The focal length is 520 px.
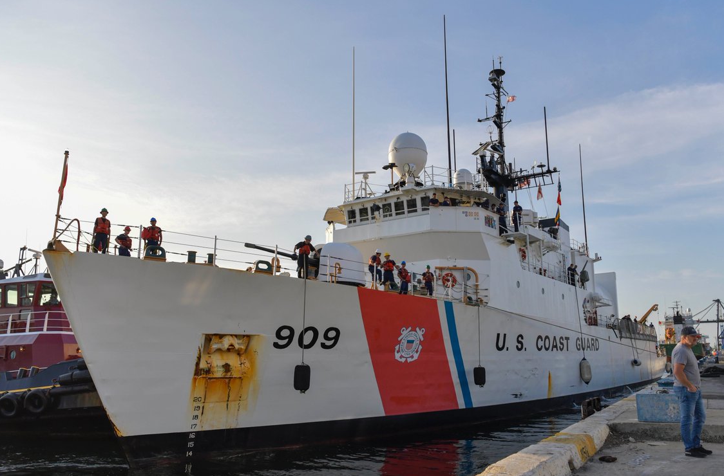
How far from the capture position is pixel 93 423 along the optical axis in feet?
37.3

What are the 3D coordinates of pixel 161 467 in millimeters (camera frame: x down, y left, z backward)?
(3432, 2978, -7840)

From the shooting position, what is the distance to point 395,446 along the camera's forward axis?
9990mm

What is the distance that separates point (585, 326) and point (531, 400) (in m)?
6.44

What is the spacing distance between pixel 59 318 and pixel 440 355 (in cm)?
1082

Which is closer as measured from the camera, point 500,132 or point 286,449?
point 286,449

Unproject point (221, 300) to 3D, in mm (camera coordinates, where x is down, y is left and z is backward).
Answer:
(1004, 2268, -8463)

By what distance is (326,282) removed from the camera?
32.9ft

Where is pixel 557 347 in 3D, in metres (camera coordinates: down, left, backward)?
(3.42, -6.09, -16.36)

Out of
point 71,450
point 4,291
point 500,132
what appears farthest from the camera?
point 500,132

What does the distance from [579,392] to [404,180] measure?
31.0 feet

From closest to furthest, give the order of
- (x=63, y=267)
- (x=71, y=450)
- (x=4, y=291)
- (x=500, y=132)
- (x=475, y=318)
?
1. (x=63, y=267)
2. (x=71, y=450)
3. (x=475, y=318)
4. (x=4, y=291)
5. (x=500, y=132)

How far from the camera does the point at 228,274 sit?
28.0 feet

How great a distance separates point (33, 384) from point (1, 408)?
78 cm

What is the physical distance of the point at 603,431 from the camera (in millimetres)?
6216

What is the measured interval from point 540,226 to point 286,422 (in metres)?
15.7

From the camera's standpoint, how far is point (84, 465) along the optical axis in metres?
9.11

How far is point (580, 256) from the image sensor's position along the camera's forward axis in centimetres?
2314

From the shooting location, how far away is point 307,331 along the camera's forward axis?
9299 millimetres

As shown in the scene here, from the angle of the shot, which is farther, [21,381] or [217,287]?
[21,381]

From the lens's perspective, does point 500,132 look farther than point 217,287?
Yes

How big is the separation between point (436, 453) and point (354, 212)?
8.07 m

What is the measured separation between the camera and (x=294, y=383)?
8.96m
